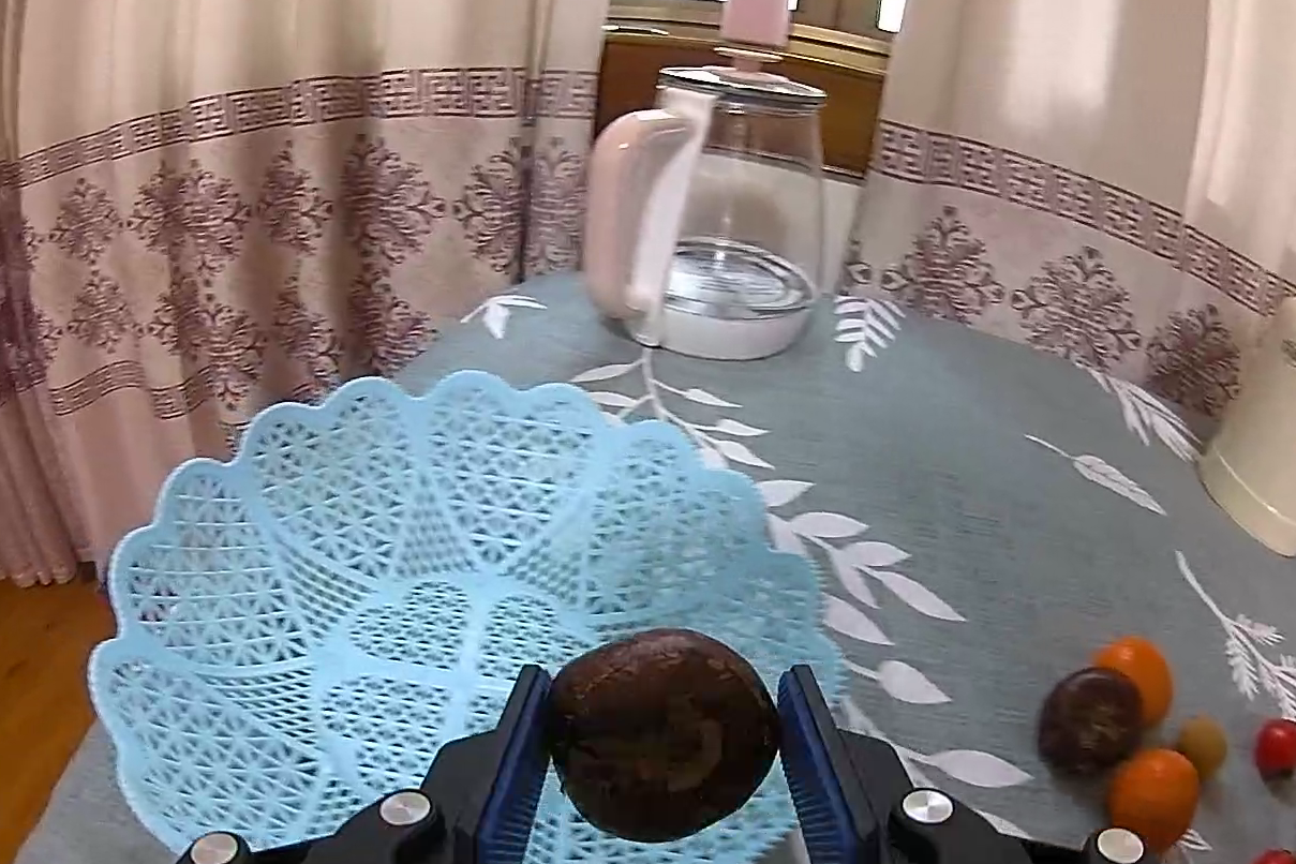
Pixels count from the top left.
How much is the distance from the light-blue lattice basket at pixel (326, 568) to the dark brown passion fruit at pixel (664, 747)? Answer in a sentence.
They're about 16.9 centimetres apart.

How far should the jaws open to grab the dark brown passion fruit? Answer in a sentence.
My estimate is 3.9 centimetres.

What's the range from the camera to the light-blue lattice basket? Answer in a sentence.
It's roughly 22.0 centimetres from the lens.

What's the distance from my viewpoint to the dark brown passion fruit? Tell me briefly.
Roughly 10.6 centimetres.

